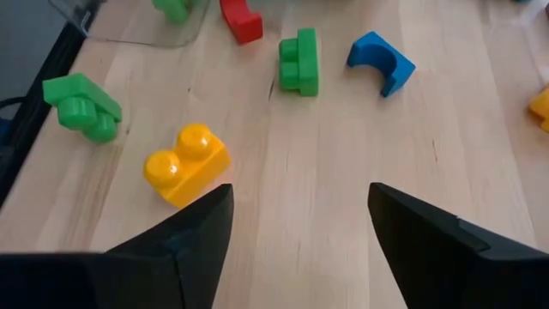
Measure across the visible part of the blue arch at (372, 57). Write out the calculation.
True size ≈ 6.5 cm
Edge pixels: (355, 42), (403, 84)
Apparent size = sqrt((403 - 355)^2 + (84 - 42)^2) = 64 px
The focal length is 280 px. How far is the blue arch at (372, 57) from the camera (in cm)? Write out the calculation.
Depth = focal length * true size / apparent size = 280 * 6.5 / 64 = 28.4 cm
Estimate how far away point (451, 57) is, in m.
0.316
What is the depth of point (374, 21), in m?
0.339
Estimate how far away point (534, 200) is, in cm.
24.9
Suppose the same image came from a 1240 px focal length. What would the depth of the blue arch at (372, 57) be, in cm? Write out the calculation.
Depth = focal length * true size / apparent size = 1240 * 6.5 / 64 = 125.9 cm
